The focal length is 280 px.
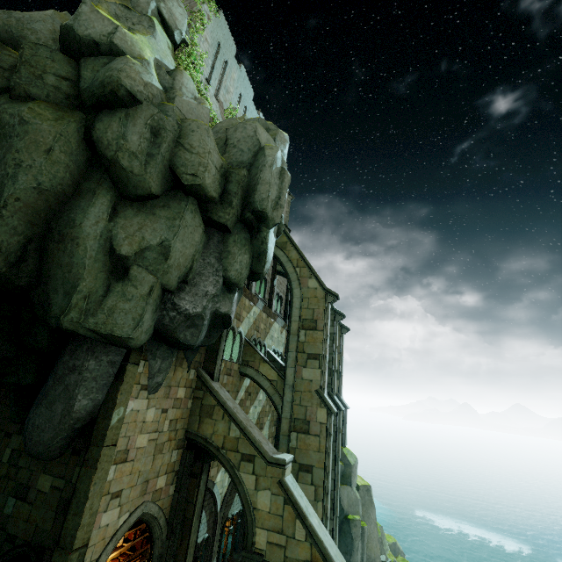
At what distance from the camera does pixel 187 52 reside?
1411cm

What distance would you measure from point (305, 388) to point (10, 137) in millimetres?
15284

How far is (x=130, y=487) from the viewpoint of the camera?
9203mm

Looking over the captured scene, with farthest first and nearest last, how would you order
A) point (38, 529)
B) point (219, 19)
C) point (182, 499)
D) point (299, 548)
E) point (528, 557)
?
point (528, 557) > point (219, 19) > point (182, 499) > point (299, 548) > point (38, 529)

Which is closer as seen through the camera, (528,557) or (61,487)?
(61,487)

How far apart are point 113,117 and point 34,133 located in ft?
7.19

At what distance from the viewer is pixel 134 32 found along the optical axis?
1101 centimetres

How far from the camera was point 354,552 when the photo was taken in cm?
1688

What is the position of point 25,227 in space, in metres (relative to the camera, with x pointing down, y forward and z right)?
(-1.54, 8.15, -7.40)

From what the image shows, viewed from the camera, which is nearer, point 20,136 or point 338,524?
point 20,136

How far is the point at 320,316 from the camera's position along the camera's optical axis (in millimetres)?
16453

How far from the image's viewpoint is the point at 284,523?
970cm

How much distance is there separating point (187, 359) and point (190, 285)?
12.0ft

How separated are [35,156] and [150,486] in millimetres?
11316

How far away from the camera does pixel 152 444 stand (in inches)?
399

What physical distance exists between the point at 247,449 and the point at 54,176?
447 inches

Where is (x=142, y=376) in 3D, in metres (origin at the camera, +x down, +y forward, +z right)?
(3.30, 9.73, -4.79)

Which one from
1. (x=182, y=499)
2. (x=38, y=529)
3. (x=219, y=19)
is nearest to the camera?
(x=38, y=529)

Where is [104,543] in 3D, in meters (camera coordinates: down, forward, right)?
(7.76, 8.29, -5.22)

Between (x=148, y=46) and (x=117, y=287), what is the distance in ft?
31.1

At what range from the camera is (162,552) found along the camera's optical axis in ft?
34.3

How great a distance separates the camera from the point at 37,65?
9.02 metres

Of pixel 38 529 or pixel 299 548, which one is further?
pixel 299 548
